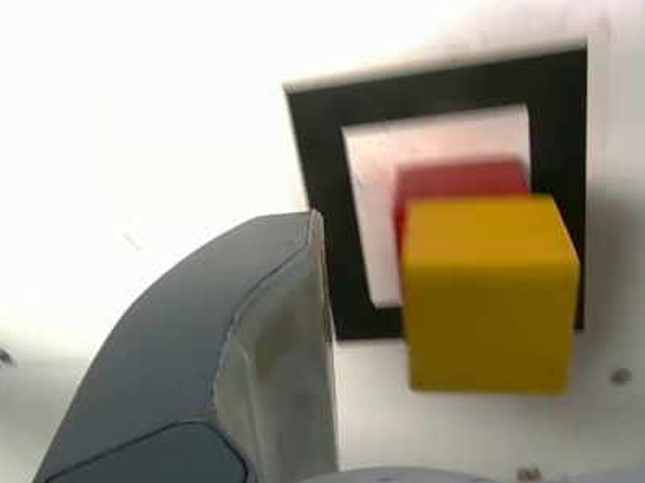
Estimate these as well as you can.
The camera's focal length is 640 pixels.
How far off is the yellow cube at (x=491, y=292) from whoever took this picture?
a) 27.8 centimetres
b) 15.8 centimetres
b
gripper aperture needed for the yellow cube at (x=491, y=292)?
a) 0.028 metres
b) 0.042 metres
b
